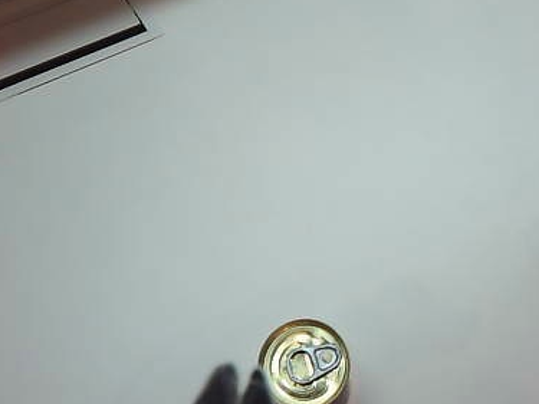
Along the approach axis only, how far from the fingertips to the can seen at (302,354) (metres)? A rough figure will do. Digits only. 0.19
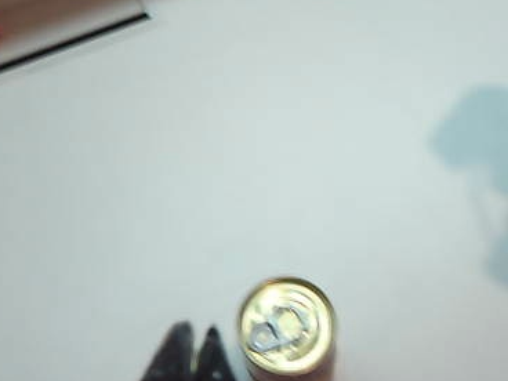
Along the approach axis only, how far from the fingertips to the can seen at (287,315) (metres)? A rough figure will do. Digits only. 0.18
